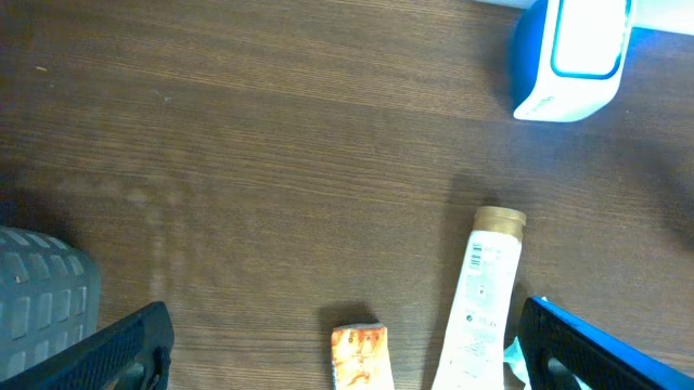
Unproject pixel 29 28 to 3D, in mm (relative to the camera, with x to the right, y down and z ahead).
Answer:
(-333, -175, 365)

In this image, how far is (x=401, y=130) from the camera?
1.282ft

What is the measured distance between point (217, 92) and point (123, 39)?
0.116m

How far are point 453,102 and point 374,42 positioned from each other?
11.3 cm

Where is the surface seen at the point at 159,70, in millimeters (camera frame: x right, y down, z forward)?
(-201, -134, 373)

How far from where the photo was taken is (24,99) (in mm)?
355

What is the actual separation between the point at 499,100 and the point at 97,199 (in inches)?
17.57

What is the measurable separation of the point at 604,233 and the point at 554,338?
402 mm

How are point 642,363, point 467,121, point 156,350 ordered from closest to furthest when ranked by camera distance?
1. point 642,363
2. point 156,350
3. point 467,121

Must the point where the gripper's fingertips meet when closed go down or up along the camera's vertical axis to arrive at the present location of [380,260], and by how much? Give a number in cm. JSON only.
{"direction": "down", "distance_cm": 3.4}

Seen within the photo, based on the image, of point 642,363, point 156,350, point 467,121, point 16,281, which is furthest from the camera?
point 467,121

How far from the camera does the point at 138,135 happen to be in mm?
362

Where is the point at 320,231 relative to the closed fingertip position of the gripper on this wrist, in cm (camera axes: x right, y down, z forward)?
(-2.8, 0.3, 27.1)

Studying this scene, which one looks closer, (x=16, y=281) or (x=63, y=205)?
(x=16, y=281)

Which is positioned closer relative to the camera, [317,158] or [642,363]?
[642,363]

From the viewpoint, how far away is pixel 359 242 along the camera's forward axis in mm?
369

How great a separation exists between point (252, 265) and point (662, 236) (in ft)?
1.527

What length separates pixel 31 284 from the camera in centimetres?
22.7

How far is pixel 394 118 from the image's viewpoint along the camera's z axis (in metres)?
0.392

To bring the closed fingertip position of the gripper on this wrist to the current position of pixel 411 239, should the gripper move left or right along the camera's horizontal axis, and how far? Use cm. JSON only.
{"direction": "right", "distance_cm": 6.8}

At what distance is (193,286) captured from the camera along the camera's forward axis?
34.7 cm

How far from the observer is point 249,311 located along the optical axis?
1.144ft

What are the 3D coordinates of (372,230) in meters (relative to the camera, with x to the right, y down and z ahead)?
(0.026, 0.036, 0.372)

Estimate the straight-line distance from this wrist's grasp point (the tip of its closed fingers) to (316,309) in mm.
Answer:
274

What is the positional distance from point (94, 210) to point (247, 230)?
5.96 inches

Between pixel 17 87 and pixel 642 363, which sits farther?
pixel 17 87

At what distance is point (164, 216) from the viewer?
0.353 metres
